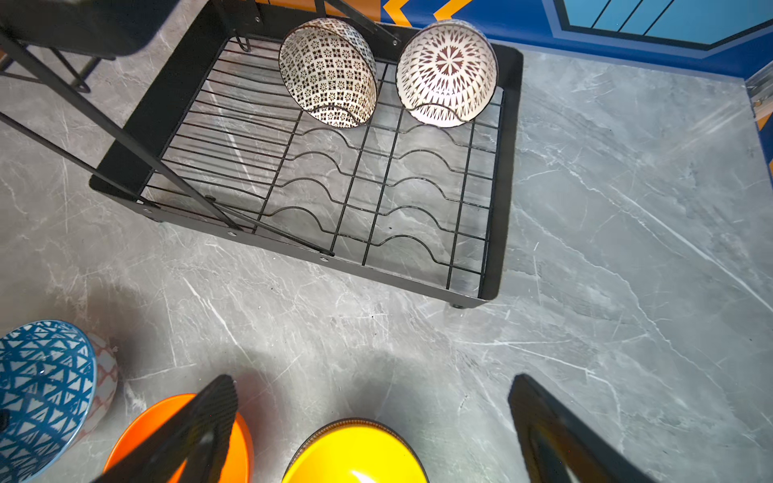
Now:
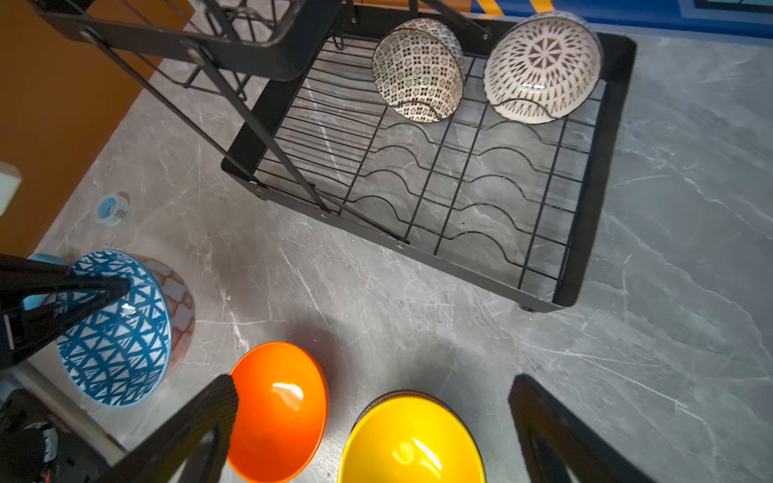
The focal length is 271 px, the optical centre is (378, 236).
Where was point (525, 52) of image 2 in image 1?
[432, 59]
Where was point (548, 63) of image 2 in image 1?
[454, 70]
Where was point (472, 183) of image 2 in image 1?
[395, 187]
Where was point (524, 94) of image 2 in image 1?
[436, 99]
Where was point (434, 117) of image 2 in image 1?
[352, 122]
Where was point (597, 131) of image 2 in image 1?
[500, 132]
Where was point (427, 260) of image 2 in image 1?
[356, 271]
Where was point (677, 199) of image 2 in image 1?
[567, 190]
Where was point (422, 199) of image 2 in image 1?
[346, 207]
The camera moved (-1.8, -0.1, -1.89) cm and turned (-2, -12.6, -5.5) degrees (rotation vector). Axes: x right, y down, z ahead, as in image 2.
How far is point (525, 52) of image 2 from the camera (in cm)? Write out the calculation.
Match in image 1: (432, 59)
Lens distortion: small, but non-square pixels can throw off triangulation
Depth by eye ~ 32.3 cm
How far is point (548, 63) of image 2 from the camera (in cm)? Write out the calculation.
Match in image 1: (454, 70)
Lens distortion: small, but non-square pixels can throw off triangulation
Depth by eye ~ 32.3 cm
